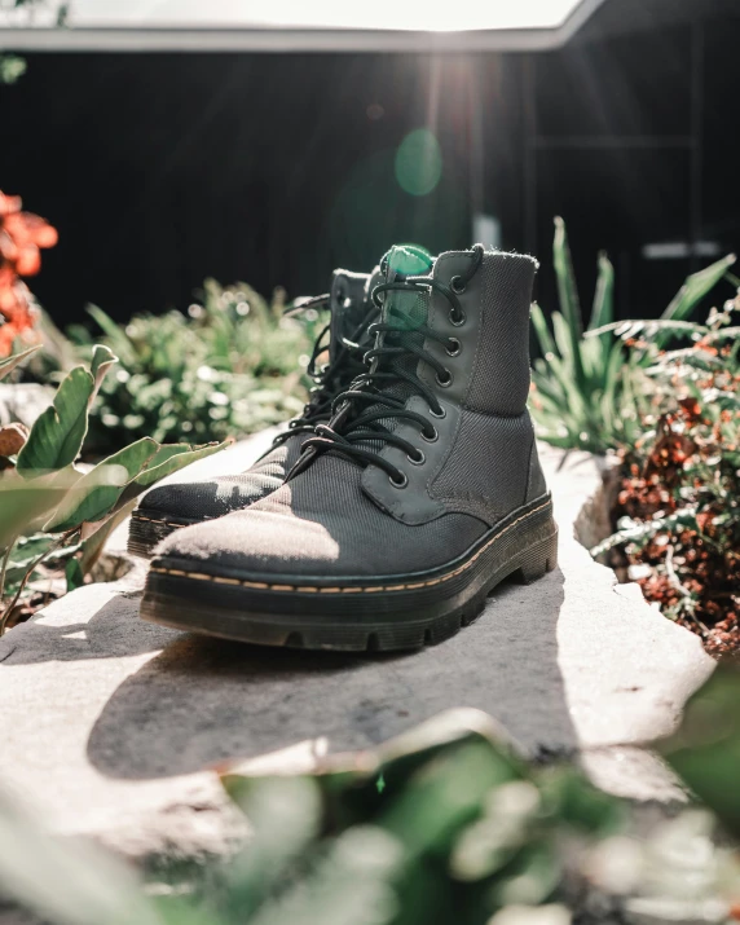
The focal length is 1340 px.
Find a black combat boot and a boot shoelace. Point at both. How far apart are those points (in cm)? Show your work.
Black combat boot: pixel (391, 483), depth: about 75.4 cm
Boot shoelace: pixel (391, 377), depth: about 80.7 cm
Gap across the image: about 6.3 cm
Depth gap = 80.7 - 75.4 = 5.3 cm
Total distance = sqrt(gap across the image^2 + depth gap^2) = sqrt(6.3^2 + 5.3^2) = 8.2 cm
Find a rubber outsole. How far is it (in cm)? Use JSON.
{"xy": [355, 597], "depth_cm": 68.1}
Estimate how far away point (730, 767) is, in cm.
34.2
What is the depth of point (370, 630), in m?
0.686
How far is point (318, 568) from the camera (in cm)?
67.6
